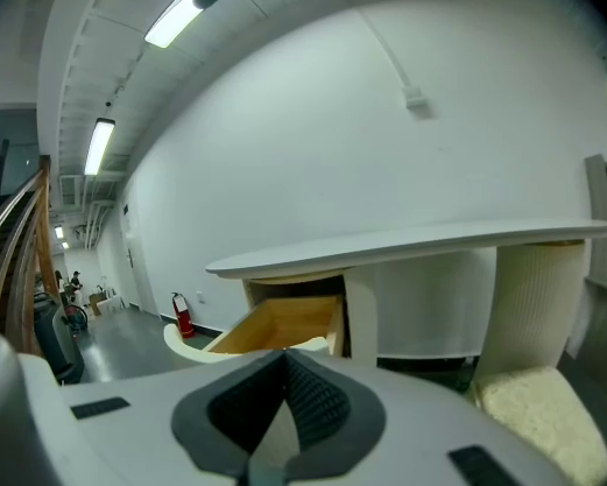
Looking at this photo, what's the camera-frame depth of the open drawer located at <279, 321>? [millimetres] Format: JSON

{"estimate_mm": 439}

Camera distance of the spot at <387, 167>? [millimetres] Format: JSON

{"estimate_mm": 717}

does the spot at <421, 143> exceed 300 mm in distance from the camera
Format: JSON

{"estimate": true}

